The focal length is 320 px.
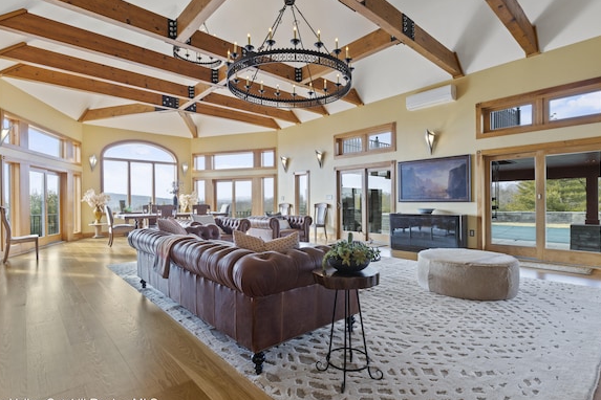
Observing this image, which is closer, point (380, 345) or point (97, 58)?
point (380, 345)

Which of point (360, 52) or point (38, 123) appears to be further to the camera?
point (38, 123)

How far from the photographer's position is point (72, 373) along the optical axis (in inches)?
81.1

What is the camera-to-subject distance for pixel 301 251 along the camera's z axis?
2.41m

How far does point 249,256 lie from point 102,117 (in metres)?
9.21

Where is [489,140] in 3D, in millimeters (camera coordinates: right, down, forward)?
(3526, -1106, 6017)

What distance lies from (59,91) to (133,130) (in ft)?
8.62

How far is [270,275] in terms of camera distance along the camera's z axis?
211 cm

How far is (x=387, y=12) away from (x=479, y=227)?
165 inches

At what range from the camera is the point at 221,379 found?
2016mm

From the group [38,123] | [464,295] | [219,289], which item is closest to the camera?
[219,289]

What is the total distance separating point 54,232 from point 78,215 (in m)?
1.00

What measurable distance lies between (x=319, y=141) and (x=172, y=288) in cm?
690

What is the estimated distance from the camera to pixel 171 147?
1113 centimetres

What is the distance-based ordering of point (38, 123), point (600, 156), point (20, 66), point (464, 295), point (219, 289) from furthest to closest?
1. point (38, 123)
2. point (20, 66)
3. point (600, 156)
4. point (464, 295)
5. point (219, 289)

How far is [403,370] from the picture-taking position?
208 centimetres

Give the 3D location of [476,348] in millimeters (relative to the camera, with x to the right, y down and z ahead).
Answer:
(1313, 1107, 2396)

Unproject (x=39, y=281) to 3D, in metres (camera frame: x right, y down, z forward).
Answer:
(-3.60, 1.12, 4.37)

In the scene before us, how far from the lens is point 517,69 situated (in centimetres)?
565

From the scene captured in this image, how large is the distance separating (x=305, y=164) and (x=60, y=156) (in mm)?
6770

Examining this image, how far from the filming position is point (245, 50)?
3760 millimetres

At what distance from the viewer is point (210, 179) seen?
1151 centimetres

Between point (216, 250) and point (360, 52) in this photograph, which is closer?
point (216, 250)
